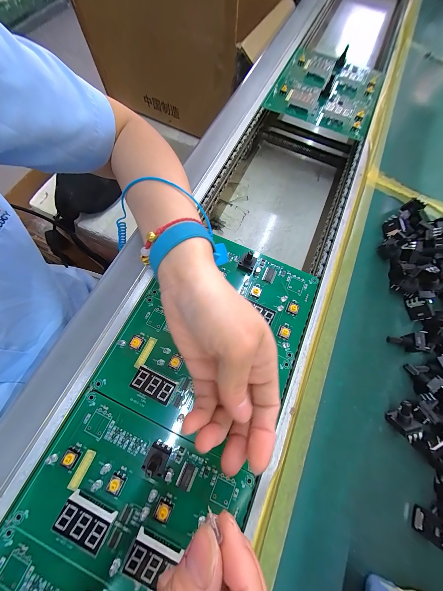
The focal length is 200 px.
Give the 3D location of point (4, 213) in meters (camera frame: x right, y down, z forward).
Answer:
(-0.166, -0.063, 0.155)

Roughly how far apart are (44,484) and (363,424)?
0.273 metres

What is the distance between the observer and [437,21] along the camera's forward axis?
1.557 feet

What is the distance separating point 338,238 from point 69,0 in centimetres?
84.5

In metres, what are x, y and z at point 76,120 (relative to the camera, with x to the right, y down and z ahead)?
(-0.127, -0.153, 0.177)

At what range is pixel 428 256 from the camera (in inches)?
8.89

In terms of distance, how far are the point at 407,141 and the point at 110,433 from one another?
0.745m

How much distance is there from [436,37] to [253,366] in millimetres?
938

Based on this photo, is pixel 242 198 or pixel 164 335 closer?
pixel 164 335

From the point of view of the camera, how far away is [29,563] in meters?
0.148

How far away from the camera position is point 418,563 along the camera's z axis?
0.501ft

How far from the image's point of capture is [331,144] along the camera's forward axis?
42.8 centimetres

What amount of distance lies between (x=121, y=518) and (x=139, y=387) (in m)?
0.096

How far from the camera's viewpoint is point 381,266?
238 mm

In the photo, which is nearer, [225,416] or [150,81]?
[225,416]

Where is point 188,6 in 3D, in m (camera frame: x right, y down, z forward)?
(-0.060, -0.520, 0.364)

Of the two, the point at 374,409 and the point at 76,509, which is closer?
the point at 76,509

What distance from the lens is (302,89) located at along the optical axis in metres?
0.342

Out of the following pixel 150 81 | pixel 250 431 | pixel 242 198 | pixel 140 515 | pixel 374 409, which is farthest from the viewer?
pixel 150 81

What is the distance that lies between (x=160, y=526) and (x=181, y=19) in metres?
0.743

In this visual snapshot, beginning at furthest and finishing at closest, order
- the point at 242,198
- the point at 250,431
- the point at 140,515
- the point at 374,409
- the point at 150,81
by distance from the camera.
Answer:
the point at 150,81
the point at 242,198
the point at 374,409
the point at 140,515
the point at 250,431

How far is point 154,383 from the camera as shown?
18.0 centimetres

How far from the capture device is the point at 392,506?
167 mm
